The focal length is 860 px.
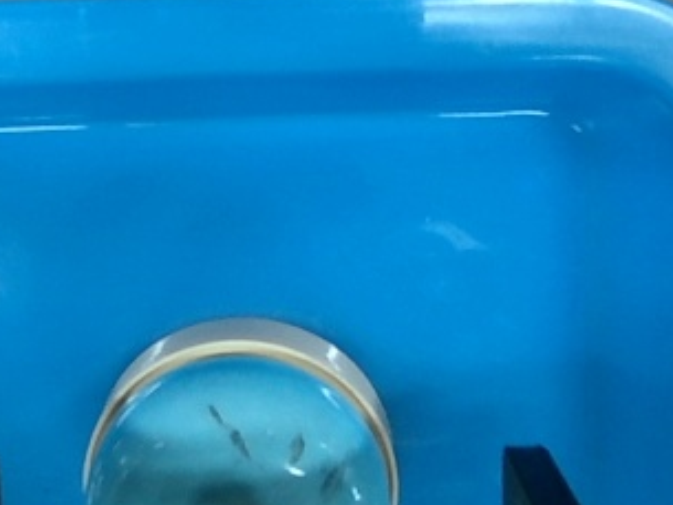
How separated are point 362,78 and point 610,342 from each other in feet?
0.26

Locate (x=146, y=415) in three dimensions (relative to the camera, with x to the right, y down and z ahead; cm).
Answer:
(-3.5, 3.0, 16.0)

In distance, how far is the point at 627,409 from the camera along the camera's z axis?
18.0 centimetres

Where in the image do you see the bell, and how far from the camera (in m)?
(243, 488), 0.155 m

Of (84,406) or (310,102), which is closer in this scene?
(310,102)

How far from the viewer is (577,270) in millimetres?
182

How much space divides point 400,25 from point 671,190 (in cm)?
6.1

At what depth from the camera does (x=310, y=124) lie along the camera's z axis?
17.3 centimetres

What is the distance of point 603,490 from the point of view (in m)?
0.19

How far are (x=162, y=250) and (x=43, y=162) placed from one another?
0.03 metres

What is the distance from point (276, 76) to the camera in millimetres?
145

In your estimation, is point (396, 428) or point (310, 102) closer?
point (310, 102)

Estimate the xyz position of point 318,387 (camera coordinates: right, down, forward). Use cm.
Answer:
(-0.3, 2.5, 16.5)

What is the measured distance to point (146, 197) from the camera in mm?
176

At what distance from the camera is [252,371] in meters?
0.16

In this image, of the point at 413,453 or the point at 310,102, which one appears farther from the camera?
the point at 413,453

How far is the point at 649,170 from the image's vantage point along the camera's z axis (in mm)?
163

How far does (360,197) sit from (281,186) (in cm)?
1.7

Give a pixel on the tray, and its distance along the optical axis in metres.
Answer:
(257,40), 0.140 metres
